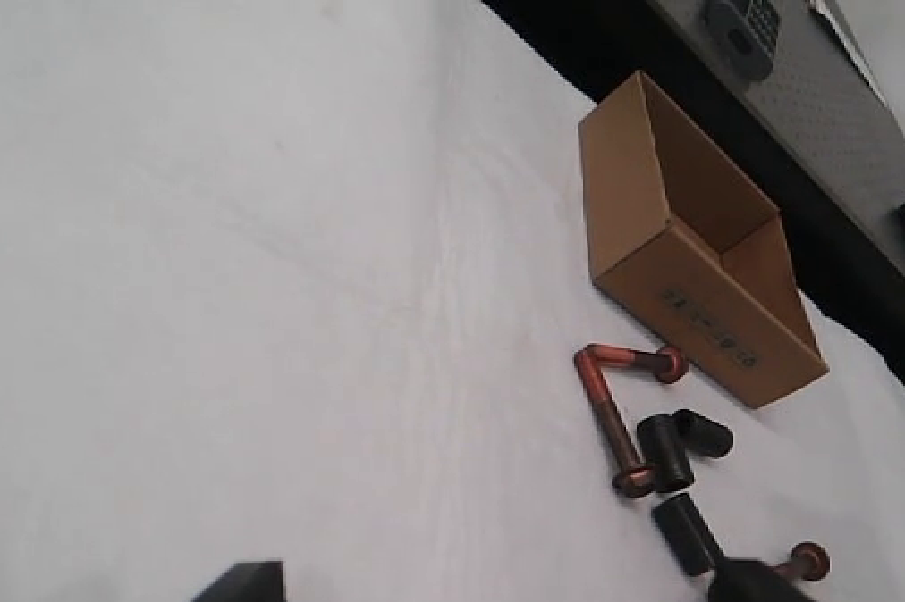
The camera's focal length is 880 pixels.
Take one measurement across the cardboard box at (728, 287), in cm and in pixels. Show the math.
True size ≈ 20.2 cm
Edge pixels: (580, 139), (818, 376)
Size in pixels = √((818 - 580)² + (376 - 139)²) = 336 px
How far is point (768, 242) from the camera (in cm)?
60.8
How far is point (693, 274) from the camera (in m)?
0.461
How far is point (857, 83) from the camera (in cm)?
116.5
